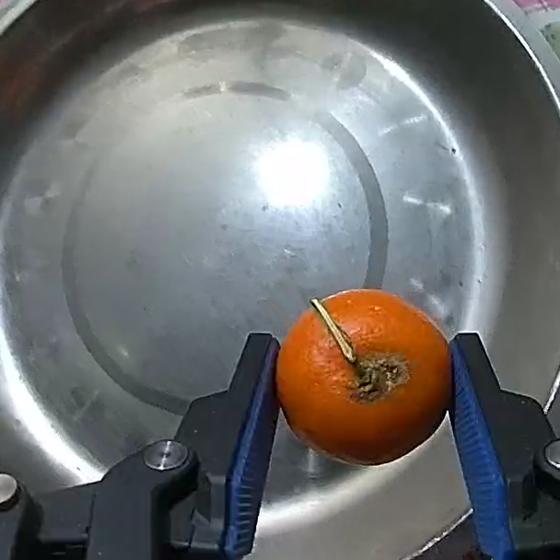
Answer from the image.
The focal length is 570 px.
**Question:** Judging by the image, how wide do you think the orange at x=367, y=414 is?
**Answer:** 3.3 cm

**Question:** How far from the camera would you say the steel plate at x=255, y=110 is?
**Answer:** 19.1 cm

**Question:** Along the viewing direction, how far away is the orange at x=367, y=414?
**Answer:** 9.4 cm

